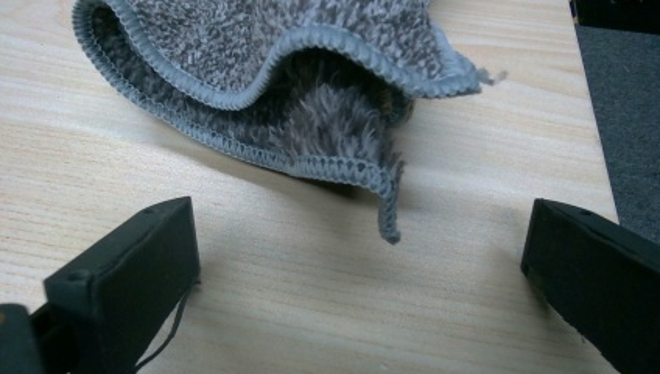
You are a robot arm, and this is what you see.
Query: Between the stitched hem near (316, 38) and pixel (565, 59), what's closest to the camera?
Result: The stitched hem near (316, 38) is nearer the lens.
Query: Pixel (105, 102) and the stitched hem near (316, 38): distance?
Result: Around 10.5 centimetres, point to point.
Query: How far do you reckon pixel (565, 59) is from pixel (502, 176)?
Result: My estimate is 6.6 centimetres.
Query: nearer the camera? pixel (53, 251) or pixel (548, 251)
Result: Pixel (548, 251) is closest.
